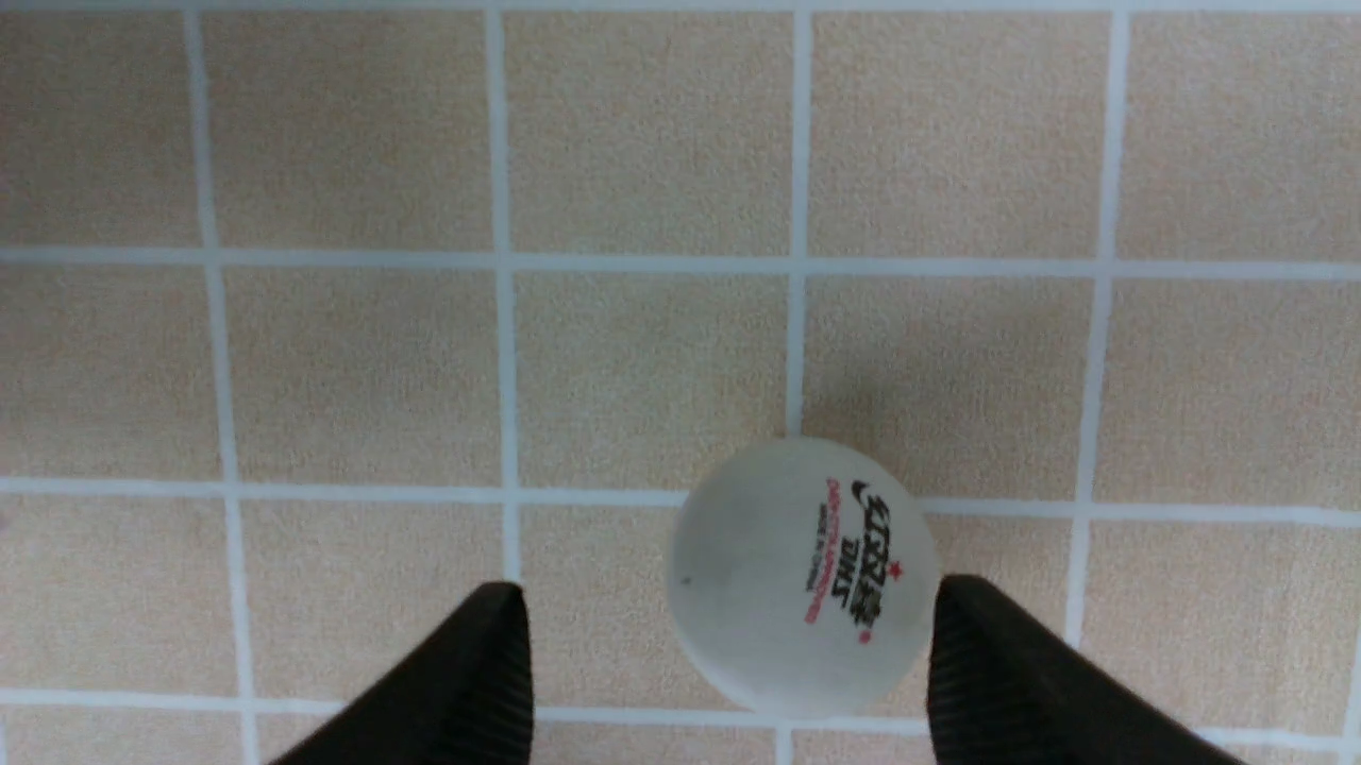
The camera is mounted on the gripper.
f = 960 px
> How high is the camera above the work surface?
0.156 metres.
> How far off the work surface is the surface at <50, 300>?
0.000 metres.
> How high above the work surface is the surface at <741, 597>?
0.036 metres.
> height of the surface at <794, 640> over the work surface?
0.038 metres.
